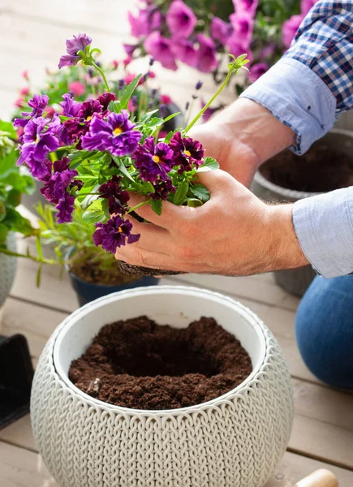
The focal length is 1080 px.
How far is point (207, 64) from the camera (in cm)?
179.0
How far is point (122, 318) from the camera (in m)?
1.203
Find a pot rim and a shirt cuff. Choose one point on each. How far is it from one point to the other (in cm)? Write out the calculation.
Pot rim: at (154, 290), depth ~ 120.6 cm
Shirt cuff: at (296, 101), depth ~ 120.1 cm
Difference across the image ~ 26.4 cm
Depth difference = 120.6 - 120.1 = 0.5 cm
Distance = sqrt(difference across the image**2 + depth difference**2) = sqrt(26.4**2 + 0.5**2) = 26.4 cm
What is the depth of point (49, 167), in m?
0.979
